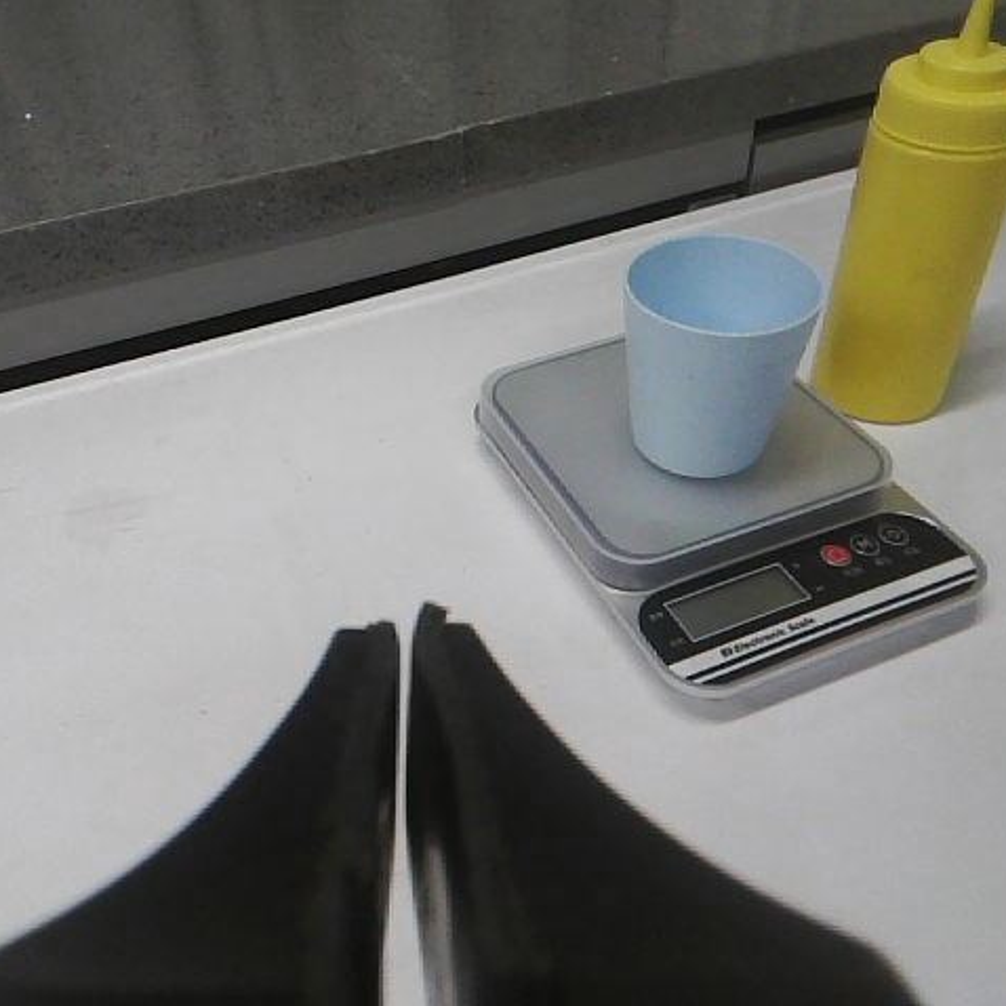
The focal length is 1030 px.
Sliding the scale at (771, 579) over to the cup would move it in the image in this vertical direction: up.
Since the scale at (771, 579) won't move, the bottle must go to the left in the image to meet it.
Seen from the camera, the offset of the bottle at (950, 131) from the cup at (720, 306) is 8.1 cm to the right, 6.5 cm up and 3.1 cm back.
